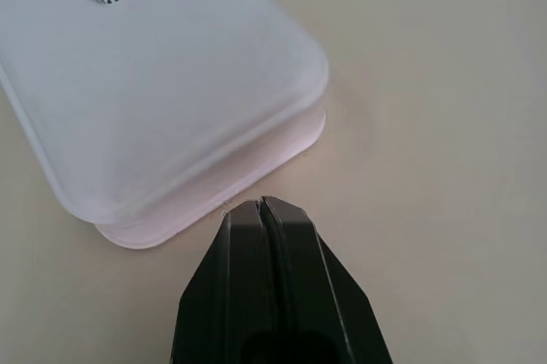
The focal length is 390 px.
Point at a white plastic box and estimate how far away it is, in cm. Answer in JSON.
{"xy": [200, 119], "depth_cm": 10.4}
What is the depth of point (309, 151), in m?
0.129
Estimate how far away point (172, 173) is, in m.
0.099
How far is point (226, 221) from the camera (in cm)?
7.7
